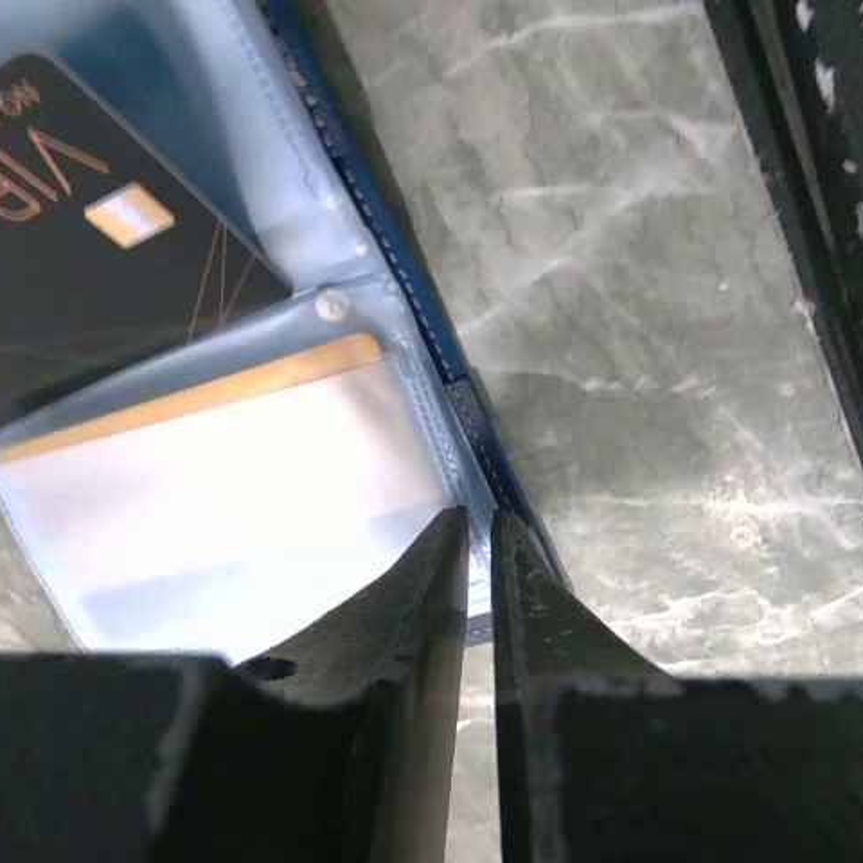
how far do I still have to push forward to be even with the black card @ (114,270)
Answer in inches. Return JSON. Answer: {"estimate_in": 0.8}
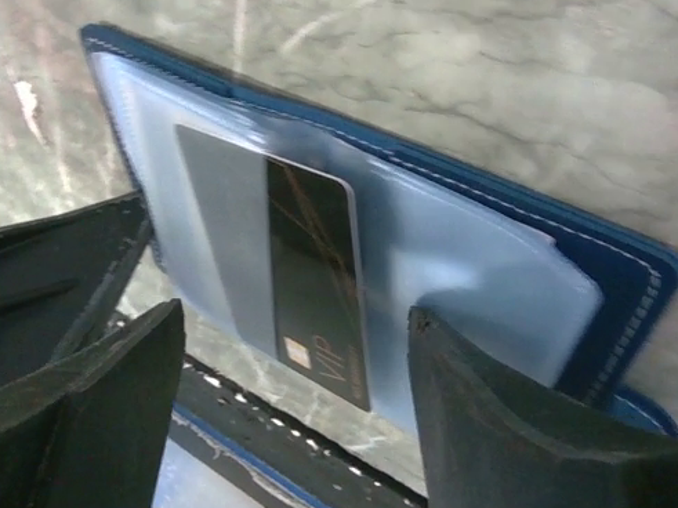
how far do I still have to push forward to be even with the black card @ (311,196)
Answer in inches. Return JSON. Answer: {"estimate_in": 0.7}
